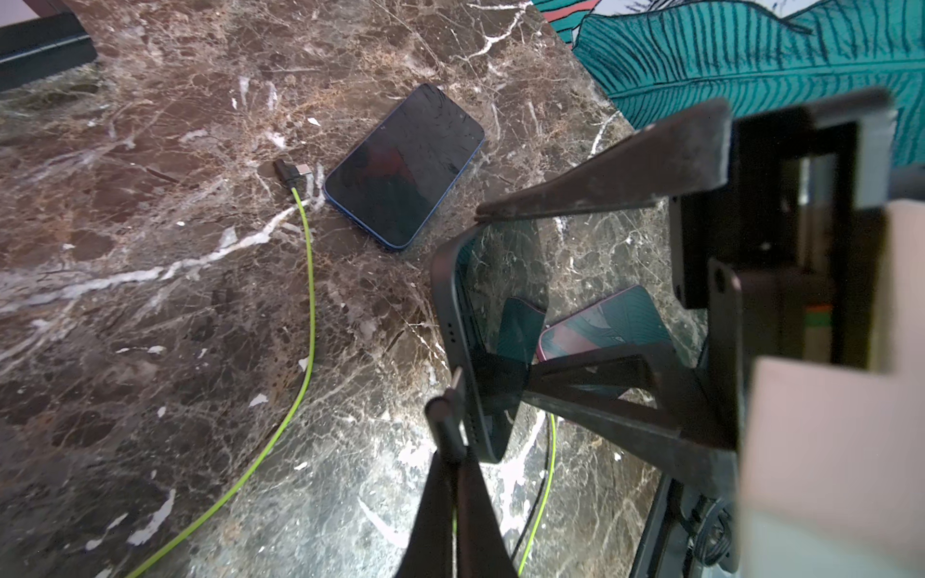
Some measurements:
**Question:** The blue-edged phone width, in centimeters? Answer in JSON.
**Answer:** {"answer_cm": 7.1}

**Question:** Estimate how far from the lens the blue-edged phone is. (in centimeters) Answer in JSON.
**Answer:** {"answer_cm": 24.0}

